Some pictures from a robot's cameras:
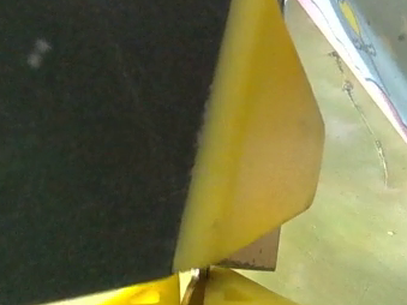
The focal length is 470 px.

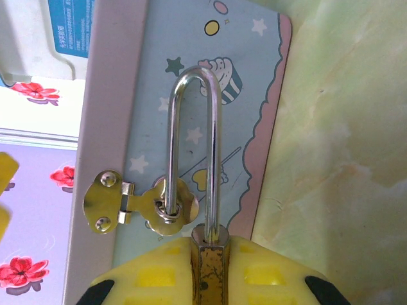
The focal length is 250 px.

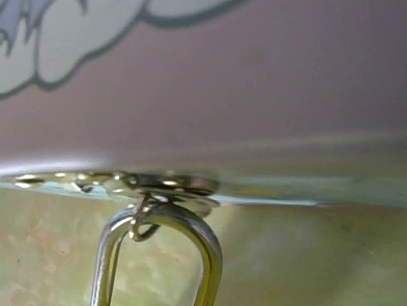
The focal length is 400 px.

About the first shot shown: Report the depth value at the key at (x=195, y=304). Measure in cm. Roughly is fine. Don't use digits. eight centimetres
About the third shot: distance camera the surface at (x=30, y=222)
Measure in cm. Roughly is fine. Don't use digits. seventeen centimetres
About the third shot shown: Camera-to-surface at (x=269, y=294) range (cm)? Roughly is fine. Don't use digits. ten centimetres
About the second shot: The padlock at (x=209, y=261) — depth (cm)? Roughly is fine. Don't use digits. eight centimetres
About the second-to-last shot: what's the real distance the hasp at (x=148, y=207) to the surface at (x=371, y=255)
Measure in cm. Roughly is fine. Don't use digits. eight centimetres
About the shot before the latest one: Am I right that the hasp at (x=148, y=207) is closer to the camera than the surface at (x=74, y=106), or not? yes
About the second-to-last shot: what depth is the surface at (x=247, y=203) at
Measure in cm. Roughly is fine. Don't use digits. eleven centimetres
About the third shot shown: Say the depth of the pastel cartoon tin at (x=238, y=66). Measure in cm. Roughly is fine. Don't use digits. three centimetres
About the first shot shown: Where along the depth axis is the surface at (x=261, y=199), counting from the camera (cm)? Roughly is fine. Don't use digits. six centimetres
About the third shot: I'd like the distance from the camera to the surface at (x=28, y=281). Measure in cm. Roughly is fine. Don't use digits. sixteen centimetres
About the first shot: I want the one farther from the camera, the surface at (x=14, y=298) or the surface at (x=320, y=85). the surface at (x=320, y=85)
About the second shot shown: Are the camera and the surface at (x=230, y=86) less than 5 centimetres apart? no
